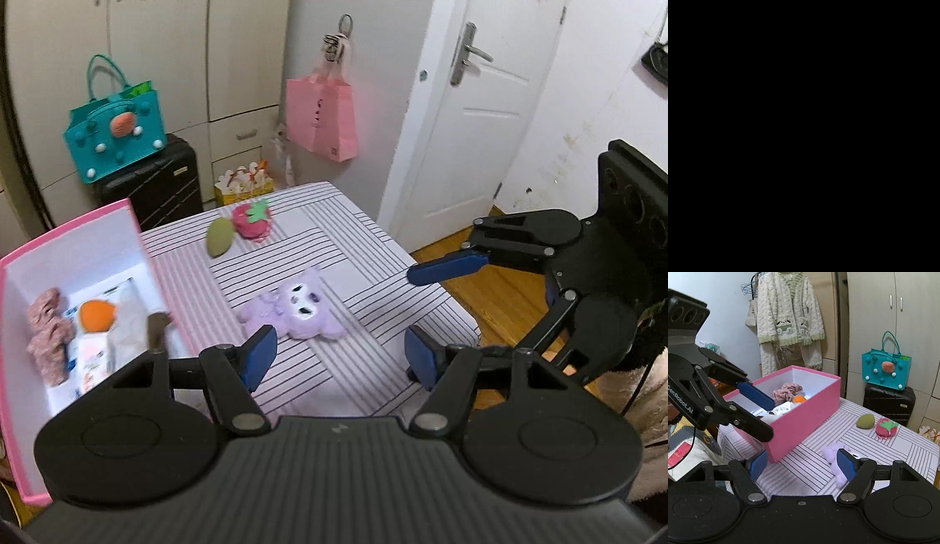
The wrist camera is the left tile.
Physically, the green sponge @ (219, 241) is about 0.057 m in length.
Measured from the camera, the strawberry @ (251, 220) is 0.415 m away.
